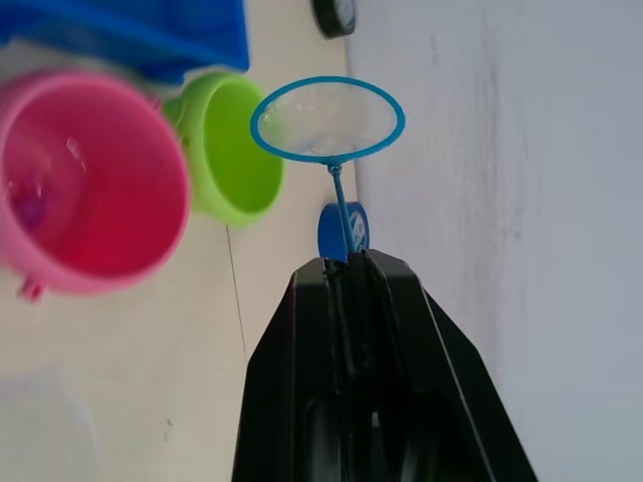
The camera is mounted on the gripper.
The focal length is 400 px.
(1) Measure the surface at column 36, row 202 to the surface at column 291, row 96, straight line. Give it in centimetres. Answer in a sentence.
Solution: distance from the surface at column 36, row 202 to the surface at column 291, row 96 is roughly 16.2 cm
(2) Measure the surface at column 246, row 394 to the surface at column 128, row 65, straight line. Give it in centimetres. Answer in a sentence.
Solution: distance from the surface at column 246, row 394 to the surface at column 128, row 65 is roughly 28.0 cm
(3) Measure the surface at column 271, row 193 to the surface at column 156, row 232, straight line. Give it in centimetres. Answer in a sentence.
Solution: distance from the surface at column 271, row 193 to the surface at column 156, row 232 is roughly 11.2 cm
